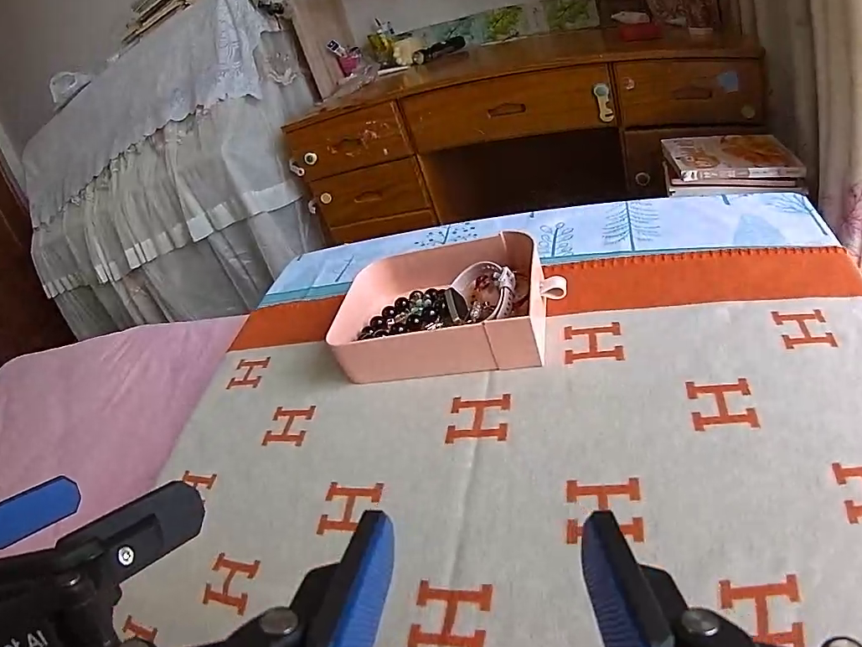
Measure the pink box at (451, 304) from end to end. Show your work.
Actual size: about 20.1 cm
Edges: (335, 316), (562, 294)
Size in pixels = sqrt((562 - 335)^2 + (316 - 294)^2) = 228 px
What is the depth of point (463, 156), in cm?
137.6
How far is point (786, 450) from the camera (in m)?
0.29
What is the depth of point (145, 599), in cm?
32.6
